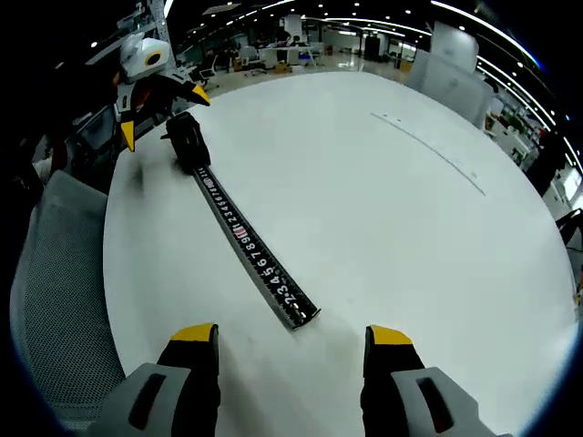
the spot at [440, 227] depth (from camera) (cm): 19.3
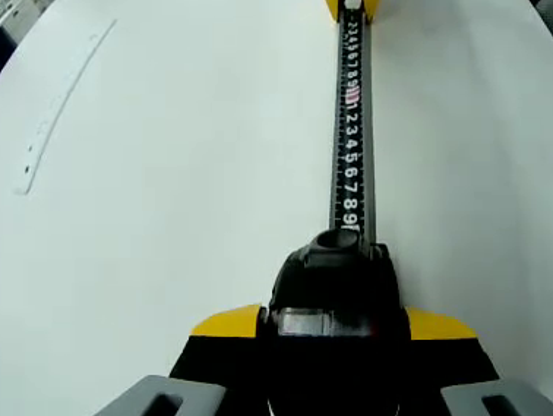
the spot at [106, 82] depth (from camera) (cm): 31.4
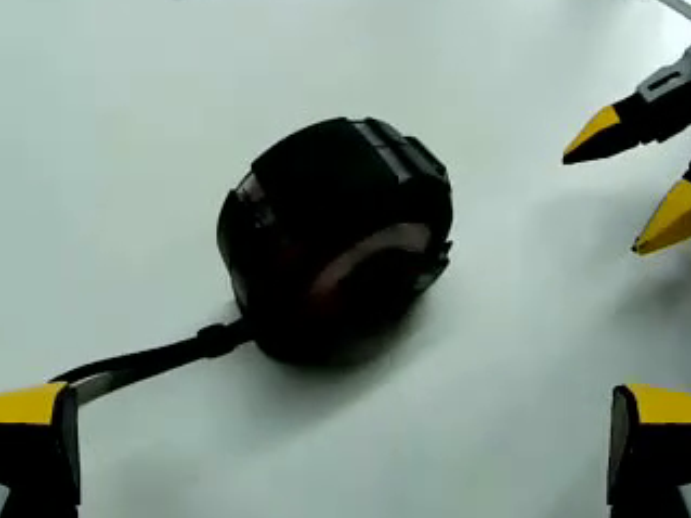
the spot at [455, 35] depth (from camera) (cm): 44.5
